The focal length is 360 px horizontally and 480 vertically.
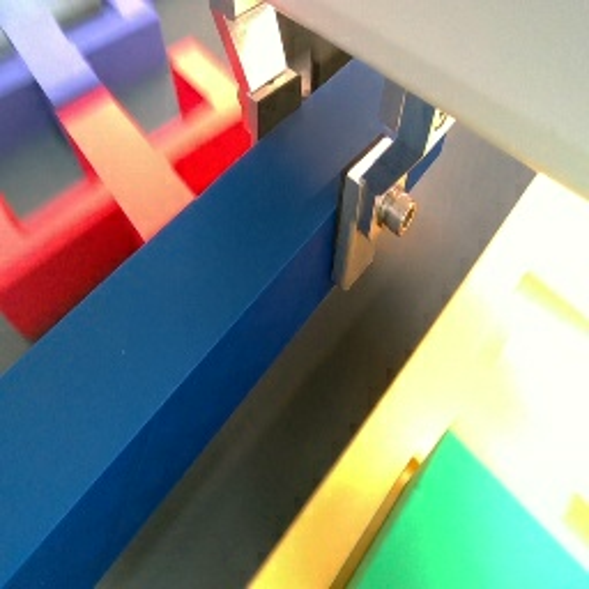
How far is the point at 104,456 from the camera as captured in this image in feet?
0.302

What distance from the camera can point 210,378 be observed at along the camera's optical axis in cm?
11.2

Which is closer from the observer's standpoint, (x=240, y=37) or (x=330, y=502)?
(x=330, y=502)

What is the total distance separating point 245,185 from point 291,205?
19 millimetres

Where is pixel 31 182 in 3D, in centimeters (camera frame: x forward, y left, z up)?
(22.5, 16.2, 5.4)

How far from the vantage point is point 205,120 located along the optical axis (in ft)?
0.663

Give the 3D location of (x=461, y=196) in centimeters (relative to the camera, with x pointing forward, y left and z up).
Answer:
(21.9, -10.6, 4.6)

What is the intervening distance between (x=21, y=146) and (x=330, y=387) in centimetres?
23.8

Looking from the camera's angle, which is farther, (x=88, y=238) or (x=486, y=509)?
(x=88, y=238)

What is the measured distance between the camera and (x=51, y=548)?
0.286 feet

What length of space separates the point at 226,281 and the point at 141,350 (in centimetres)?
3.0

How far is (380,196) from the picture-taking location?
0.117 m

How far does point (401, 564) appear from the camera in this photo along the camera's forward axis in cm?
6.2

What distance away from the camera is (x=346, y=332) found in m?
0.176

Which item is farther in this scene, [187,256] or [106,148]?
[106,148]

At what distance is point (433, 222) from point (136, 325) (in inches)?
6.68

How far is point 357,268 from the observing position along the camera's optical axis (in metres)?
0.141

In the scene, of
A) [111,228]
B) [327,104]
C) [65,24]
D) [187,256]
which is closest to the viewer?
[187,256]

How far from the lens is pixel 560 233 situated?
13.4 centimetres

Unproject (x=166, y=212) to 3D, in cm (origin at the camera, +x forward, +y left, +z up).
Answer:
(16.9, 5.7, 3.0)

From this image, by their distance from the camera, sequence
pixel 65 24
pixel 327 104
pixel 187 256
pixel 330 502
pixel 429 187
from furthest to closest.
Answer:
pixel 65 24, pixel 429 187, pixel 327 104, pixel 187 256, pixel 330 502

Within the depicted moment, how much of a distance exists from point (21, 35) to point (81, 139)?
0.357 feet

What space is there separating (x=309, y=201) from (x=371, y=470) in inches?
2.75
